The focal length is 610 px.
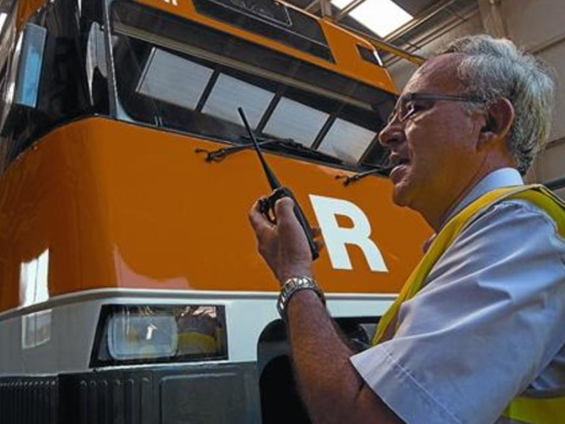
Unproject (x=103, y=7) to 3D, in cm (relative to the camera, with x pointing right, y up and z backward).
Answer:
(-61, 69, -206)

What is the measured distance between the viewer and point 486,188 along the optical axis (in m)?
1.12

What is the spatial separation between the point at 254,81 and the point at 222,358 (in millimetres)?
1219

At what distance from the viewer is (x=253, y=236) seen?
6.06 ft

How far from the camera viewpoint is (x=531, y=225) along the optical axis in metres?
0.89

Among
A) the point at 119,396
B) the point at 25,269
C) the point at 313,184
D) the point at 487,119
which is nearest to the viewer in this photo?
the point at 487,119

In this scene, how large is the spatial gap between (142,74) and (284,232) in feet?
3.80

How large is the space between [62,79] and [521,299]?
1.58 m

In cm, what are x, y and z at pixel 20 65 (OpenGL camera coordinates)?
(-81, 45, -186)

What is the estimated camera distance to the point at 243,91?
2.37m

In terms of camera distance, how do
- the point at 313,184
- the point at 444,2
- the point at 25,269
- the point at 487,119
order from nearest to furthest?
the point at 487,119, the point at 25,269, the point at 313,184, the point at 444,2

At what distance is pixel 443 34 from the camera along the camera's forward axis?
7048 mm

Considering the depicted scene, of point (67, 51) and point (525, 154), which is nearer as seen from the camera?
point (525, 154)

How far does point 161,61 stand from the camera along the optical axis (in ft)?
7.08

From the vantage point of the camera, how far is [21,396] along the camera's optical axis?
1.73 meters

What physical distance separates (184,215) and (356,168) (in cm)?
99

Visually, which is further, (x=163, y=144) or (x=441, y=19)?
(x=441, y=19)

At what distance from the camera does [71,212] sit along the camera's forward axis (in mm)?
1658

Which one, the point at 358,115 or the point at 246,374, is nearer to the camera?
the point at 246,374

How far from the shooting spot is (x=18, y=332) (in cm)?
183

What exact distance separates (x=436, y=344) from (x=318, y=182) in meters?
1.44

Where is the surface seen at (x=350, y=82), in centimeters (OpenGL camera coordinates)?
(32, 61, -289)

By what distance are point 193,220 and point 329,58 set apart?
138cm
